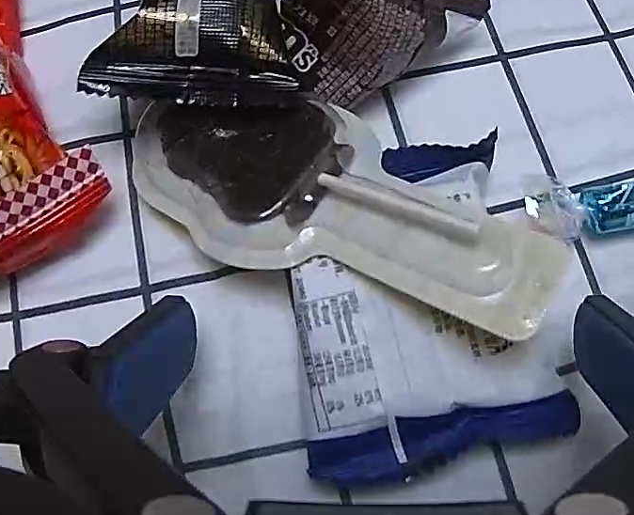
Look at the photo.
Input: Please tell me the depth of pixel x=594, y=45 as seen from the camera. Answer in a sentence.
Output: The depth is 201 millimetres.
Input: What's the depth to pixel x=318, y=119? Tell me briefly.
Output: Close to 171 millimetres.
Input: Guess how far pixel x=491, y=226 is from the lens. Answer in a sentence.
Output: It's about 152 millimetres away.
Input: how about pixel x=476, y=362, is it farther than 80 millimetres from the camera
Return a boolean.
Output: true
Input: Is pixel x=85, y=314 farther from the camera than pixel x=495, y=325, or is it the other way around? Answer in a sentence.
Output: Pixel x=85, y=314 is further away.
Input: Looking at this photo, what's the depth of pixel x=112, y=238? Tell me briefly.
Output: 184 millimetres or so.
Input: How far is it from pixel x=594, y=45 over to pixel x=85, y=314? Tell me briefly.
Output: approx 169 millimetres
